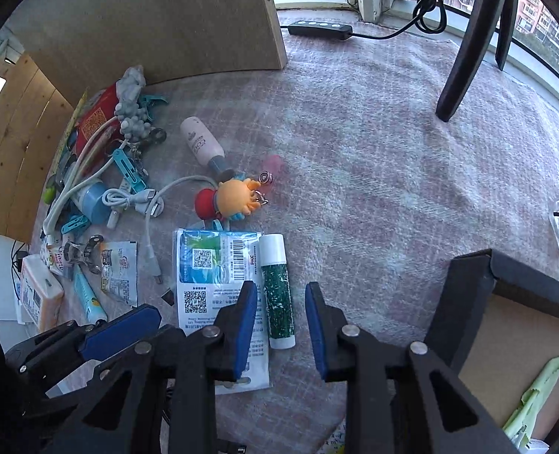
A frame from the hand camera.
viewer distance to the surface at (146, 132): 18.4 cm.
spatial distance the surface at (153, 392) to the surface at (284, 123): 17.7 cm.
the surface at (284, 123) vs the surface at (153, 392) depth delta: 11.2 cm.
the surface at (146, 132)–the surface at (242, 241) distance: 15.4 cm.
